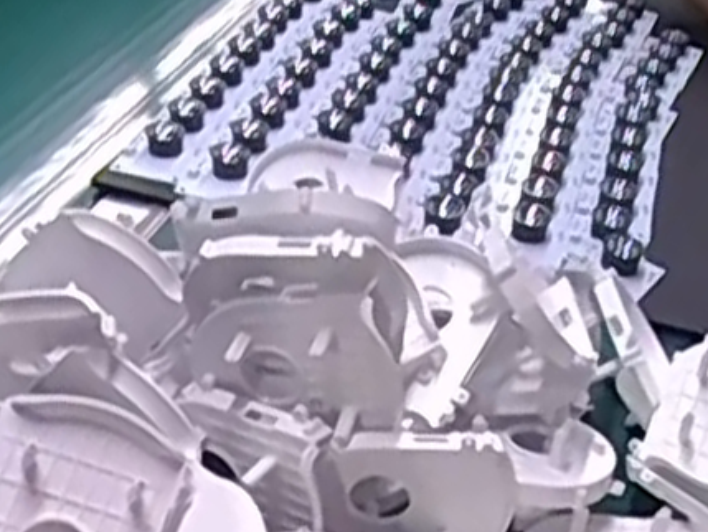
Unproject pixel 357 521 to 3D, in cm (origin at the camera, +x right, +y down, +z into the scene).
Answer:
(0.1, 9.8, 46.9)

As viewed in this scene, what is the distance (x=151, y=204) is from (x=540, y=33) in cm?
34.2

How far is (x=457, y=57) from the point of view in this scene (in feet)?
2.69

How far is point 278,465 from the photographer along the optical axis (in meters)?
0.45

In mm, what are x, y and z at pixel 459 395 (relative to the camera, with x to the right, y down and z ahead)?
(40, 49, 462)

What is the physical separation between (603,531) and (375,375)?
12.5 centimetres

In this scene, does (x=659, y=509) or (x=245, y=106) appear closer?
(x=659, y=509)

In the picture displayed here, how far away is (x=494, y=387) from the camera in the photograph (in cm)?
49.8

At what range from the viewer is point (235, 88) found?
77.3 centimetres

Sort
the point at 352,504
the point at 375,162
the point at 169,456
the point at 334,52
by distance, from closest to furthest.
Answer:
the point at 169,456, the point at 352,504, the point at 375,162, the point at 334,52

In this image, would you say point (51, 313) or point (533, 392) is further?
point (533, 392)

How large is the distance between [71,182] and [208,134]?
0.09 meters

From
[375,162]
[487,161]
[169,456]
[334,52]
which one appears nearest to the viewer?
[169,456]

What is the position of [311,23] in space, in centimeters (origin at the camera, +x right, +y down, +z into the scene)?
(-3.0, -17.2, 85.1)

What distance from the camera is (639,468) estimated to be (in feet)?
1.63

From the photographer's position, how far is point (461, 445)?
0.44 m

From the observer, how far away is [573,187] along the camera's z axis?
0.71m

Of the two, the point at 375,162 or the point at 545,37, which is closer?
the point at 375,162

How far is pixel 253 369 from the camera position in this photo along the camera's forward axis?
1.569 feet

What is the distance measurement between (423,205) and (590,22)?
29.5cm

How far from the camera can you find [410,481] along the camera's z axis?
0.46m

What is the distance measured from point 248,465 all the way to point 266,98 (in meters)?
0.34

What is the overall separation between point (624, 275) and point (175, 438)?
30.4cm
